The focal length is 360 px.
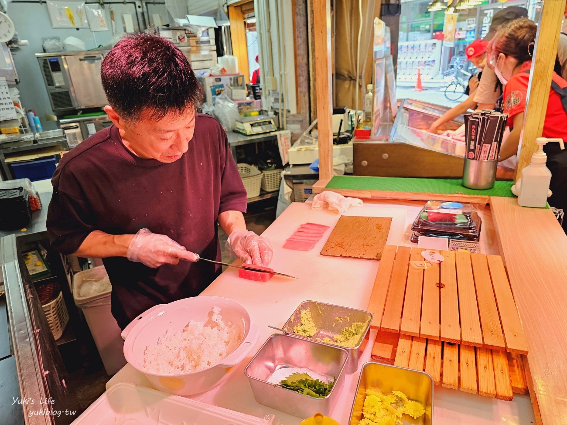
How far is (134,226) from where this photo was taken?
1.35 metres

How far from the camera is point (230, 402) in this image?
91 centimetres

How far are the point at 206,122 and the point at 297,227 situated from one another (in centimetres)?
69

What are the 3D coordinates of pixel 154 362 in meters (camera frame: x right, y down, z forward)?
(-0.34, 0.40, 0.97)

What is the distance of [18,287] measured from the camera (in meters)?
1.26

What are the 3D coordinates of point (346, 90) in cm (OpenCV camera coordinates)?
(66, -130, 385)

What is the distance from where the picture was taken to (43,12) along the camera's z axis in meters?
5.58

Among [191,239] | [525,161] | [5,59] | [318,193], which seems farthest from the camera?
[5,59]

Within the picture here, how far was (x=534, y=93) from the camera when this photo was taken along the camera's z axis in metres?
1.71

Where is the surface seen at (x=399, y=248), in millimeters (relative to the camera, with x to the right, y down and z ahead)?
(463, 142, 1445)

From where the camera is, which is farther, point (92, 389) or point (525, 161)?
point (92, 389)

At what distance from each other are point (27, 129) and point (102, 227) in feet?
15.7

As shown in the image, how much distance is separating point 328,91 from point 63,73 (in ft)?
15.6

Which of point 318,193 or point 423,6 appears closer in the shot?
point 318,193

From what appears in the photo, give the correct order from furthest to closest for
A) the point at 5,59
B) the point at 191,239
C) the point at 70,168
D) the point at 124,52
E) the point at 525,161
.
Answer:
the point at 5,59 > the point at 525,161 > the point at 191,239 > the point at 70,168 > the point at 124,52

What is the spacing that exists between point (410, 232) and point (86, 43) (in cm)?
644

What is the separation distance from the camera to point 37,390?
854mm

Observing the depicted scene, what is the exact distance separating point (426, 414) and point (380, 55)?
2473 millimetres

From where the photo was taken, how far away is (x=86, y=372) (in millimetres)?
2391

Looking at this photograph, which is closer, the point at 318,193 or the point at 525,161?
the point at 525,161

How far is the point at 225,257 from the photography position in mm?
3846

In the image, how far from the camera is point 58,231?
1282 mm

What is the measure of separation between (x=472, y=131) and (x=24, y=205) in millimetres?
2549
